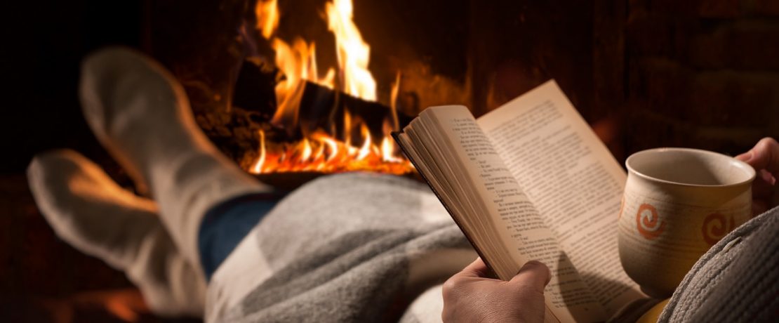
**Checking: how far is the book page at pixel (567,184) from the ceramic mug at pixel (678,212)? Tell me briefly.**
It's about 10.0 centimetres.

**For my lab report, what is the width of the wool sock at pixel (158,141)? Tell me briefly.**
10.3 centimetres, roughly.

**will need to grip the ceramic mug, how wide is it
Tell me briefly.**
It's about 8.4 centimetres across.

